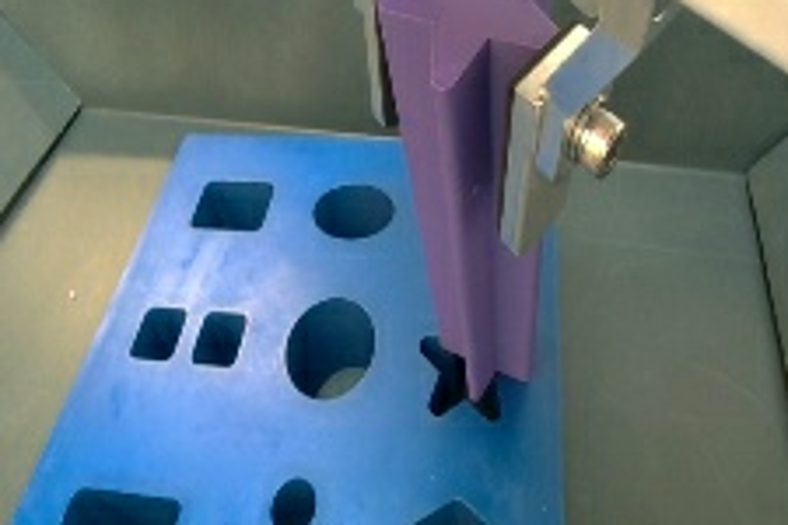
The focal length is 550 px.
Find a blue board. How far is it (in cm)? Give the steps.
Pixel: (246, 488)
Edges: (61, 421), (558, 421)
Size in pixels = 558 - 61 = 497 px
Actual size ≈ 22.6 cm
Depth = focal length × actual size / size in pixels = 550 × 22.6 / 497 = 25.0 cm
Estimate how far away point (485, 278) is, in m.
0.18
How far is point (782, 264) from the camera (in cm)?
31.2
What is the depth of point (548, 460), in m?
0.23
